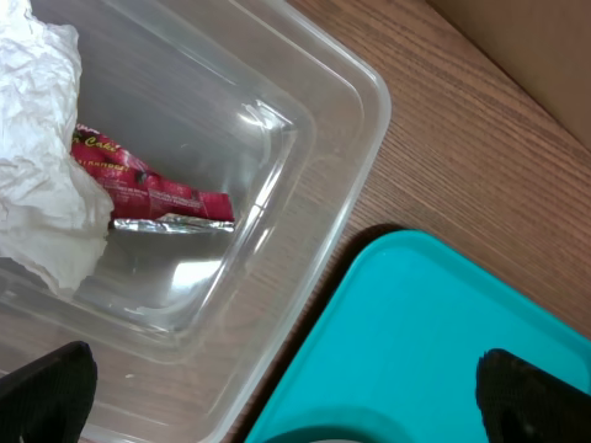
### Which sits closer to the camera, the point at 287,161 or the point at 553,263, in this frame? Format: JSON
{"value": "point at 287,161"}

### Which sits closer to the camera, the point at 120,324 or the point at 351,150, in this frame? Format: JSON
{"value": "point at 351,150"}

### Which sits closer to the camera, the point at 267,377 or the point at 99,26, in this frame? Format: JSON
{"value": "point at 99,26"}

